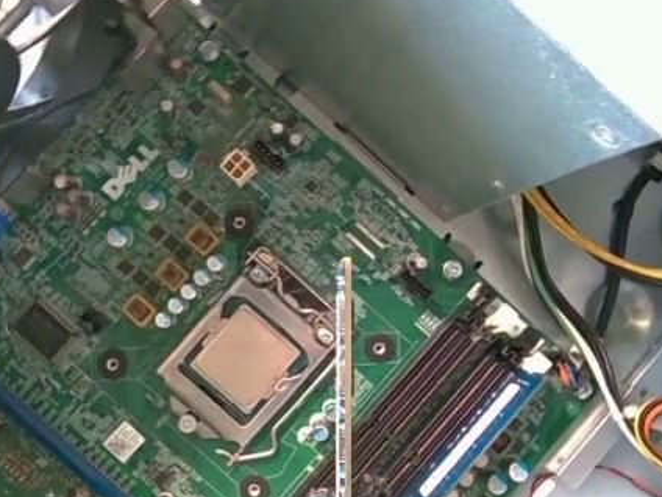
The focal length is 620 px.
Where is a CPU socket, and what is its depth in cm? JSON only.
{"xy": [256, 350], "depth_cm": 24.2}
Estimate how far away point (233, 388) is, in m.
0.24
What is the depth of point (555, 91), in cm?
12.4
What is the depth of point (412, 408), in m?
0.24
